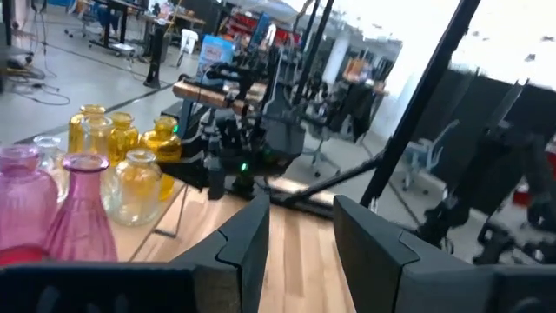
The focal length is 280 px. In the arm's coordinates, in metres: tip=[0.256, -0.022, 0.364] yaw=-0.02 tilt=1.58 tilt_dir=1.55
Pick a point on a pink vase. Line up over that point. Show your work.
Pink vase: pixel (80, 239)
Spot straight below the gripper: below the image
Gap right in the image: about -0.150 m
Gap up in the image: about 0.115 m
Image right, in the arm's axes = (cos(yaw), sin(yaw)) = (cos(-0.02), sin(-0.02)) = (1.000, -0.020)
Image up, in the arm's axes = (-sin(yaw), cos(yaw)) = (0.020, 1.000)
Move = gap right * image right + gap up * image up = -0.150 * (1.000, -0.020) + 0.115 * (0.020, 1.000) = (-0.148, 0.118) m
Goal = tip + move = (0.256, -0.022) + (-0.148, 0.118) = (0.108, 0.096) m
Length of the move = sqrt((-0.148)^2 + 0.118^2) = 0.189 m
Lined up to begin with (within 0.02 m)? 0.189 >= 0.02, so no
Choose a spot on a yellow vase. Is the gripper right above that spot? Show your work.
Yellow vase: pixel (159, 140)
Spot straight below the gripper: below the image
Gap right in the image: about -0.163 m
Gap up in the image: about 0.310 m
Image right, in the arm's axes = (cos(yaw), sin(yaw)) = (cos(-0.02), sin(-0.02)) = (1.000, -0.020)
Image up, in the arm's axes = (-sin(yaw), cos(yaw)) = (0.020, 1.000)
Move = gap right * image right + gap up * image up = -0.163 * (1.000, -0.020) + 0.310 * (0.020, 1.000) = (-0.157, 0.313) m
Goal = tip + move = (0.256, -0.022) + (-0.157, 0.313) = (0.099, 0.291) m
Length of the move = sqrt((-0.157)^2 + 0.313^2) = 0.350 m
Lined up (within 0.02 m)? 0.350 >= 0.02, so no
